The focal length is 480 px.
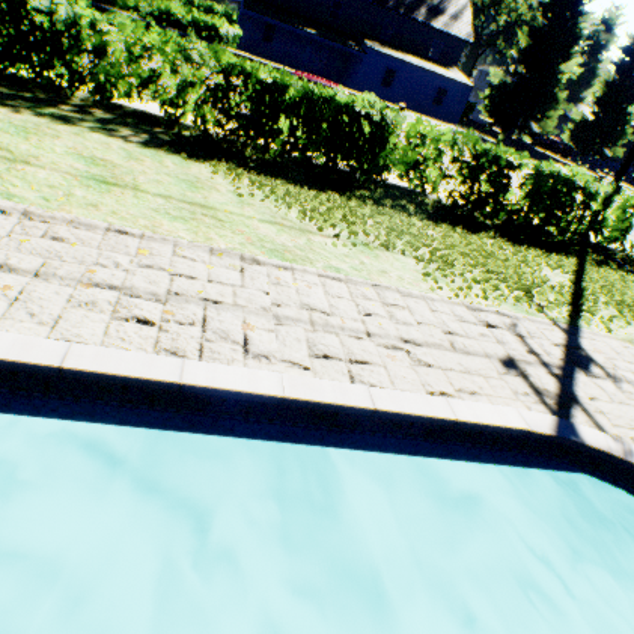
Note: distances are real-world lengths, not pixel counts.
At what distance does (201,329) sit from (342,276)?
254 centimetres

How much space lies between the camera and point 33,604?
508cm

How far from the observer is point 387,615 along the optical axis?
241 inches

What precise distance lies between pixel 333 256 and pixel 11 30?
8.10 metres

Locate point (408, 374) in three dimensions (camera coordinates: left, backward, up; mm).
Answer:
(-946, -4980, -568)

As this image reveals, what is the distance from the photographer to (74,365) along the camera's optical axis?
3.59 m

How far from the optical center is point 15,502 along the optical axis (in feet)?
14.0

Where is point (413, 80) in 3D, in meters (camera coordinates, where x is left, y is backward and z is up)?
(-8.20, -39.26, 20.14)

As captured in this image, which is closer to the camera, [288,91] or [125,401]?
[125,401]

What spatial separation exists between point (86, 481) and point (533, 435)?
4164 mm

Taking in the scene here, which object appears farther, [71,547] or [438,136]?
[438,136]

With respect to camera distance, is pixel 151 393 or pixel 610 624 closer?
pixel 151 393

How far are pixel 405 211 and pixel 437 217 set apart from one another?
1.00m

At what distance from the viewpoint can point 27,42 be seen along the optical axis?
8703mm

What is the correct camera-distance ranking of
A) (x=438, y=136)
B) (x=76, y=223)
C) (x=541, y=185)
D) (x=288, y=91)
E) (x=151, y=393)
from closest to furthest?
(x=151, y=393), (x=76, y=223), (x=288, y=91), (x=438, y=136), (x=541, y=185)

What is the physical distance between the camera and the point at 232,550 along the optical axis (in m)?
5.13

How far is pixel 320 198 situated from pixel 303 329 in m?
4.56

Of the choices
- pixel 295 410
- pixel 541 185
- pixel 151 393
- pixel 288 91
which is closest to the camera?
pixel 151 393

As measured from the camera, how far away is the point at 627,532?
17.2ft

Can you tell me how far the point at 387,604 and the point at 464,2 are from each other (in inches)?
2071

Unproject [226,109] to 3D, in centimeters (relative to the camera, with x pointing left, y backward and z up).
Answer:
(202, -1050, 468)

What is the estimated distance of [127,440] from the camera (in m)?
4.09

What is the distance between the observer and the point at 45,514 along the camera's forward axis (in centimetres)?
441
